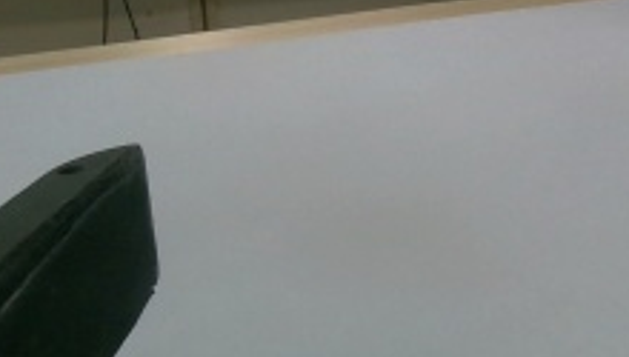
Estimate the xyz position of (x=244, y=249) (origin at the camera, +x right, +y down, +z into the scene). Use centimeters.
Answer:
(-2.7, 2.9, 26.0)

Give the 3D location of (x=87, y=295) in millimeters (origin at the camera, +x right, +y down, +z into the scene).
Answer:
(-27, 14, 79)

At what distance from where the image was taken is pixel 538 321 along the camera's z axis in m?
0.221

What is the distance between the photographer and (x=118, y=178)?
0.283 feet

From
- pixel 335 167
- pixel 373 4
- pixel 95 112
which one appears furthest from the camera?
pixel 373 4

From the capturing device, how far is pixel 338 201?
286mm

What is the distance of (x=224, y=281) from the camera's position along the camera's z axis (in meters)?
0.244

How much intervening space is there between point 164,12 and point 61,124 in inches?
48.70

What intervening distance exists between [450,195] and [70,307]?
231mm

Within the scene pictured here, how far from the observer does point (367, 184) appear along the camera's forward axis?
0.975 ft

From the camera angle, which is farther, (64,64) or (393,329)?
(64,64)

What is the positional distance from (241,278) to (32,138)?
0.161 meters

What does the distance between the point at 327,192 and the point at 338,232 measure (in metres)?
0.030

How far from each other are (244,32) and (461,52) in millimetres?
192

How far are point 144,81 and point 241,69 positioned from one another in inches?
2.39

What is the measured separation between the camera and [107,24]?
1459 mm

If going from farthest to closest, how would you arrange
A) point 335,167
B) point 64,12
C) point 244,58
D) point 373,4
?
point 373,4 > point 64,12 > point 244,58 > point 335,167

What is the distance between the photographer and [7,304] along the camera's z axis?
0.214ft

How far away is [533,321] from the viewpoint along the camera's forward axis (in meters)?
0.221

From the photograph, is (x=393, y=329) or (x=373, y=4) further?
(x=373, y=4)

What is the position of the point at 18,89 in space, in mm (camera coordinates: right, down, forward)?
(-175, -54, 387)

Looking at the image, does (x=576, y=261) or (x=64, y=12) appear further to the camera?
(x=64, y=12)

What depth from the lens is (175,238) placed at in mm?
267
